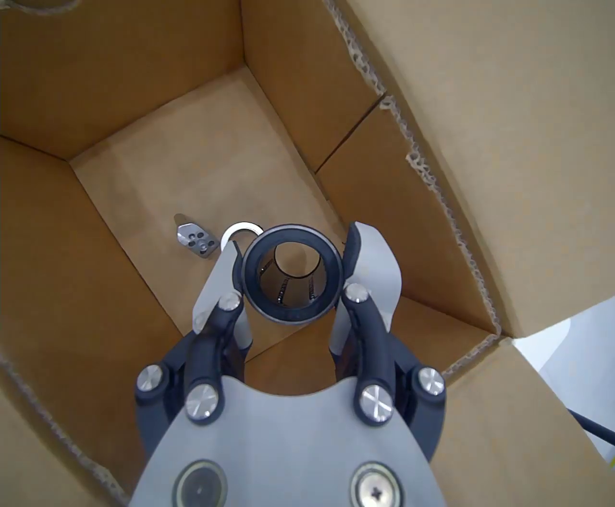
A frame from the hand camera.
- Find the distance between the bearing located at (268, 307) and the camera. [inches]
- 4.4 inches
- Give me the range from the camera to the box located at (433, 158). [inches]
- 4.4 inches
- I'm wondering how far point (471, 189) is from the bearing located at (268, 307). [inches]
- 4.6 inches
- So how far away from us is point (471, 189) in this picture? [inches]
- 4.3 inches
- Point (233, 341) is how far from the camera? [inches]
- 3.2 inches
